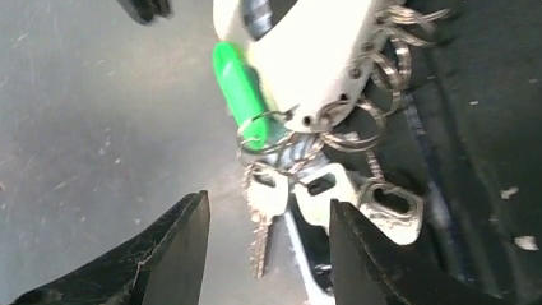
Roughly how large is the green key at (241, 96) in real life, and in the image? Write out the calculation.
Actual size: about 4.9 cm
Edges: (216, 43), (264, 143)
Size in the image = sqrt((264 - 216)^2 + (143 - 43)^2) = 111 px
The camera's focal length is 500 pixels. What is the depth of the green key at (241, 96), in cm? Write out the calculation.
Distance from the camera = focal length * actual size / size in the image = 500 * 4.9 / 111 = 22.1 cm
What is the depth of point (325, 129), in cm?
19.0
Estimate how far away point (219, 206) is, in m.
0.234
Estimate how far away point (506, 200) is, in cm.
16.2
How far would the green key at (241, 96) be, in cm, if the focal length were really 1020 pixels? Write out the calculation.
Distance from the camera = focal length * actual size / size in the image = 1020 * 4.9 / 111 = 45.0 cm
